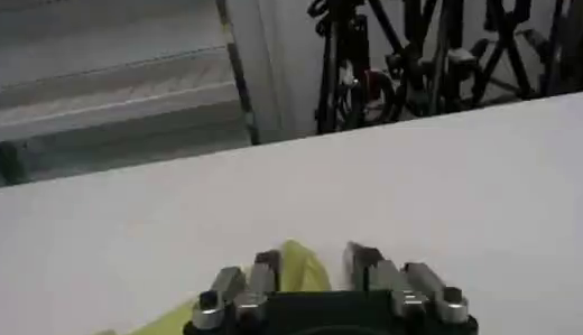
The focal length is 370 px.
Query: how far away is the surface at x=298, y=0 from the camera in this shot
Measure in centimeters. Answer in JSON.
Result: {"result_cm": 120.3}
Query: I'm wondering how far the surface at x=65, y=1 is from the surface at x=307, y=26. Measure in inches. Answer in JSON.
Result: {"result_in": 27.8}
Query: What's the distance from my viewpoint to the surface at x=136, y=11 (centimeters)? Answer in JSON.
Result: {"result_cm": 106.0}
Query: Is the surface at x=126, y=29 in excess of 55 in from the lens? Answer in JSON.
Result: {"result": false}
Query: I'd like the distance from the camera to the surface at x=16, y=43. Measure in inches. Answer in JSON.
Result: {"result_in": 43.3}
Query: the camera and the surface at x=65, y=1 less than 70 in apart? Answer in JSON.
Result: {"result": true}
